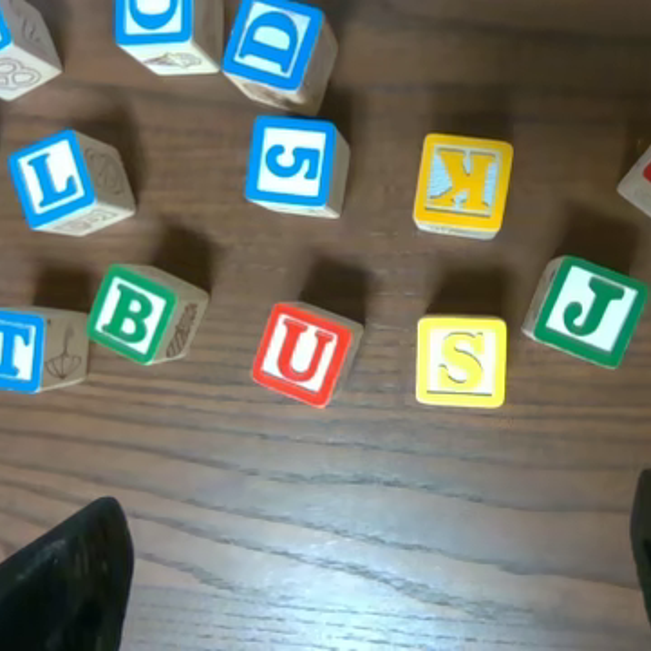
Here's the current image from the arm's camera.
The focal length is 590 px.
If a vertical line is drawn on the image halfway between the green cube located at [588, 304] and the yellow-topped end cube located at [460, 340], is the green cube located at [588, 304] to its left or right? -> right
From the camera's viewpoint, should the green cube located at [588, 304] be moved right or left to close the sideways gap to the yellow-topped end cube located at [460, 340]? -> left
